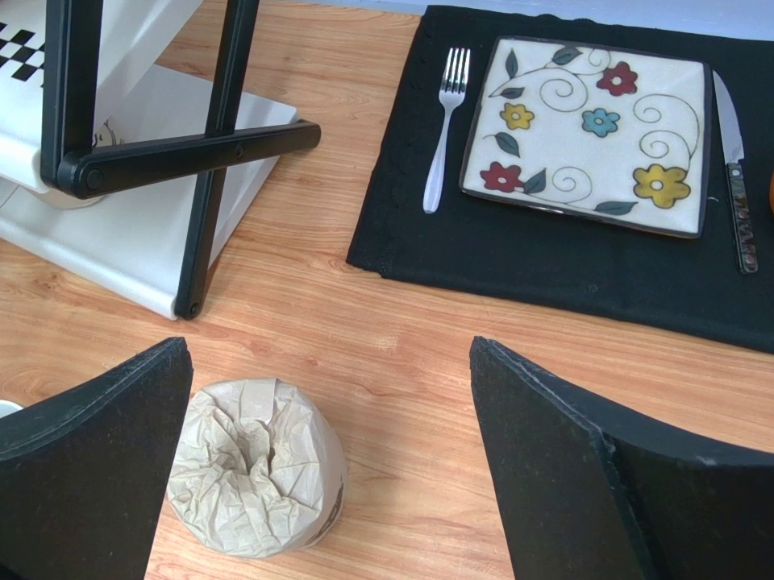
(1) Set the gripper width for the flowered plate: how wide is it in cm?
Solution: Around 21.3 cm across.
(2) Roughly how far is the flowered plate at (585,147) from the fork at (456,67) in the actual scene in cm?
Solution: Approximately 16.1 cm.
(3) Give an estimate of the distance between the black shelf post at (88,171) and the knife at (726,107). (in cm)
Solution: Estimated: 58.1 cm.
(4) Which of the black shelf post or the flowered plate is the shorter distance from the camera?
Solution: That's the black shelf post.
